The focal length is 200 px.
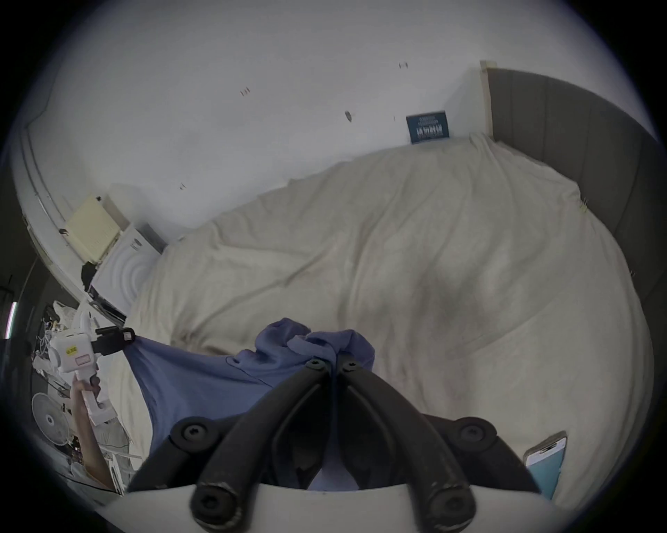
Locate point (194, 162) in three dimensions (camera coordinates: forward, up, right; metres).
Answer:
(0.766, 0.541, -0.720)

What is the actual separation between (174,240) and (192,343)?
41.02 inches

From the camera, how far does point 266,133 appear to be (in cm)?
68.9

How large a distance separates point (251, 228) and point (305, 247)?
299mm

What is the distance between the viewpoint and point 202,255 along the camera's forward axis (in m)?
0.668

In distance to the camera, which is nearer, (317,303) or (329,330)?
(329,330)

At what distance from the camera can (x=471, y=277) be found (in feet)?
0.834

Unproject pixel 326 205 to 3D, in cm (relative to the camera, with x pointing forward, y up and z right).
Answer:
(53.7, 17.3, -2.1)

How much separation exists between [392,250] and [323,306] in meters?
0.157

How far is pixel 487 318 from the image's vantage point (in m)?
0.212

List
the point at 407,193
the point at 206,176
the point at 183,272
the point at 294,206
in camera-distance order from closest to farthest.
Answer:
1. the point at 407,193
2. the point at 294,206
3. the point at 183,272
4. the point at 206,176

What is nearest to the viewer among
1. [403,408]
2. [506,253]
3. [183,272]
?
[403,408]

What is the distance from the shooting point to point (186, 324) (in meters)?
0.438

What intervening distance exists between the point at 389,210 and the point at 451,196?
151mm

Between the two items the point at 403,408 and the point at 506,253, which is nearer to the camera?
the point at 403,408

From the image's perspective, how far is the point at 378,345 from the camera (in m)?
0.258

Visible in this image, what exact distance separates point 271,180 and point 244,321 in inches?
28.73

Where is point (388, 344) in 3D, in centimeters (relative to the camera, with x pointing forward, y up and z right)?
(25.3, -10.8, 7.6)

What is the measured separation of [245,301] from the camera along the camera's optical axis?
407 mm

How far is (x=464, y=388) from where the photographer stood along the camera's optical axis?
179mm

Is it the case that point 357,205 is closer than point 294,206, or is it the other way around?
point 357,205

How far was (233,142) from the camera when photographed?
0.709m

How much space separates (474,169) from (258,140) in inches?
32.56
